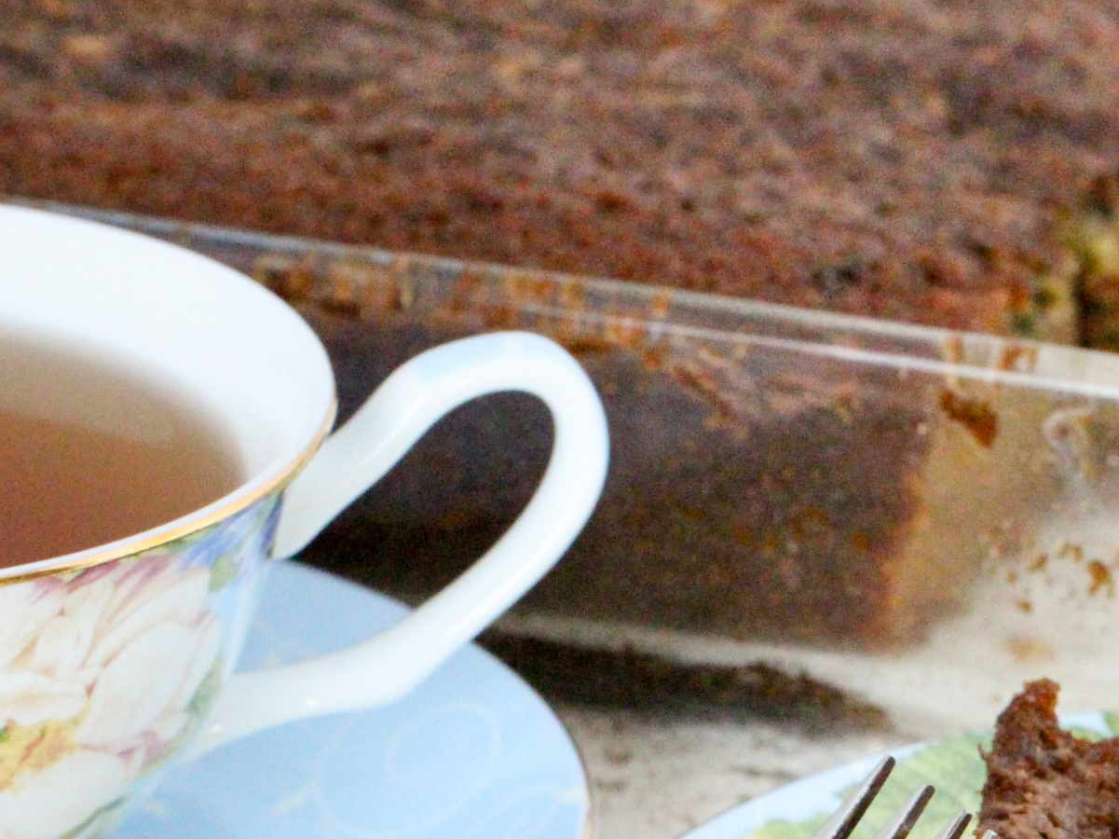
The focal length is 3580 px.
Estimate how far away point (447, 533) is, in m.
0.37
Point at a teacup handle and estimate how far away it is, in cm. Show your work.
Pixel: (480, 582)
Edges: (208, 749), (566, 352)
Span in pixels = √((566 - 208)² + (749 - 352)²) = 535 px
True span ≈ 4.8 cm
Distance = focal length · true span / span in pixels = 3580 · 4.8 / 535 = 32.1 cm
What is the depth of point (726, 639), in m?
0.37
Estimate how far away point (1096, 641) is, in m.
0.36
